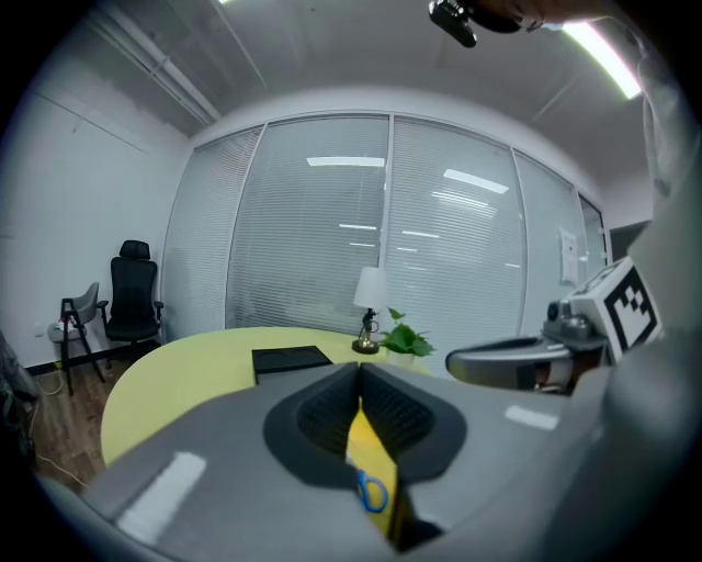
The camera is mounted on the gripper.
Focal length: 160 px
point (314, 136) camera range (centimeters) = 102
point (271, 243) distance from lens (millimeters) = 1027
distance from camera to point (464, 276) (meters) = 0.92
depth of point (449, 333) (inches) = 36
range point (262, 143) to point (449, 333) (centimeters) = 202
